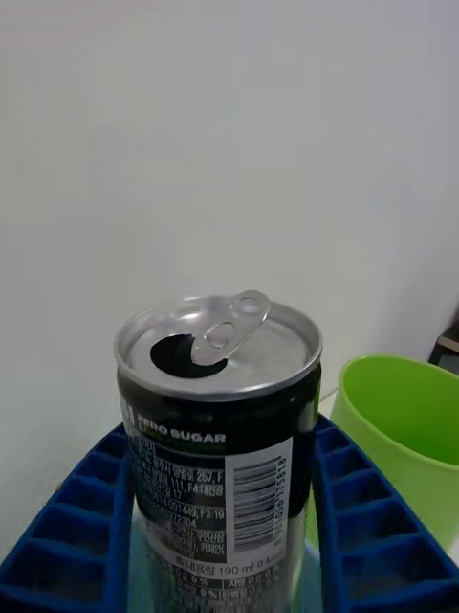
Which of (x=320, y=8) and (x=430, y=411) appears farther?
(x=430, y=411)

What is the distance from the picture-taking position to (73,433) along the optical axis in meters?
0.316

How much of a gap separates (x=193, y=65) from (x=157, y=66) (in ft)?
0.099

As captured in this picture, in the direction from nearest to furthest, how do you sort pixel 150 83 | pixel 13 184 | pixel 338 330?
pixel 13 184 < pixel 150 83 < pixel 338 330

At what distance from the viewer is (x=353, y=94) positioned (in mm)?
397

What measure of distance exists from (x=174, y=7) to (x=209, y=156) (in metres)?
0.097

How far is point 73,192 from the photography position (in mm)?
239

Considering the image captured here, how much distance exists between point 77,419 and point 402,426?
0.370 m

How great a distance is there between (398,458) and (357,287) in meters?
0.332

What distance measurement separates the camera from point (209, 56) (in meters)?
0.266

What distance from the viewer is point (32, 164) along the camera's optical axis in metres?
0.216

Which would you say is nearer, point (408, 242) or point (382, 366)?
point (382, 366)

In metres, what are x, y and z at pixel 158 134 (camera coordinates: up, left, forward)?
(0.122, 0.049, 0.263)

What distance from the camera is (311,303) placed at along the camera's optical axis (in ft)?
1.683

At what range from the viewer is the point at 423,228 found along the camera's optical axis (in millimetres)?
702

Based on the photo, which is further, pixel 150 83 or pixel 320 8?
pixel 320 8

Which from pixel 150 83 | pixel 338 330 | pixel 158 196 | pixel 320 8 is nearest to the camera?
pixel 150 83

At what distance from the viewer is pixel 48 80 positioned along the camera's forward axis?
206 millimetres

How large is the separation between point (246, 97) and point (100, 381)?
10.35 inches

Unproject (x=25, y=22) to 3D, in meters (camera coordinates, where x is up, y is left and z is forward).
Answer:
(0.145, 0.103, 0.189)

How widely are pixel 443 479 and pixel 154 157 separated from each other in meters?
0.342

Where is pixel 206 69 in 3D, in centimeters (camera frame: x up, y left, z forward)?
(17.2, 1.6, 26.8)

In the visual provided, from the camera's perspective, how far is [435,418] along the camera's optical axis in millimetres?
432
